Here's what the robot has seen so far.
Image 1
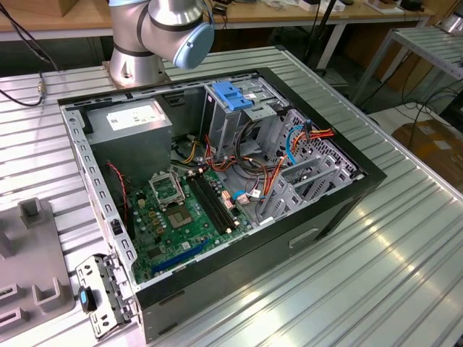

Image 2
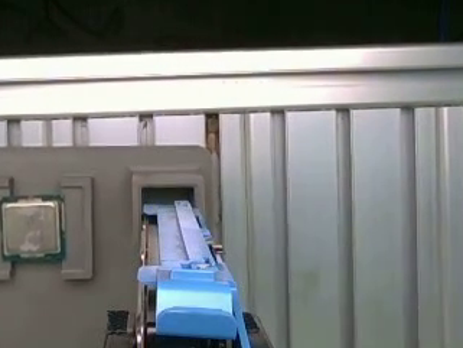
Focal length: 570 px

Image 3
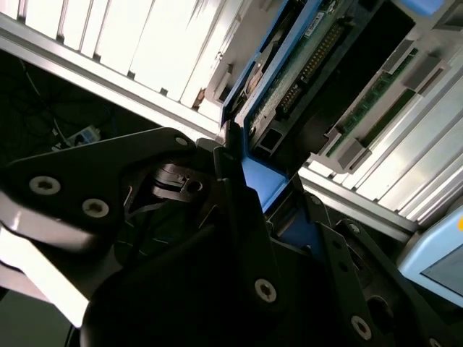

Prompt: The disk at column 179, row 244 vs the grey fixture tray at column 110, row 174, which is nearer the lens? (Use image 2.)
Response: the disk

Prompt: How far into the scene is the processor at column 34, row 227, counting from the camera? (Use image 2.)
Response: approx. 317mm

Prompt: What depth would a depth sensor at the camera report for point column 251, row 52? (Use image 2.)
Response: approx. 344mm

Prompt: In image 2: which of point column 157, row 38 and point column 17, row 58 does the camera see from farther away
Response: point column 157, row 38

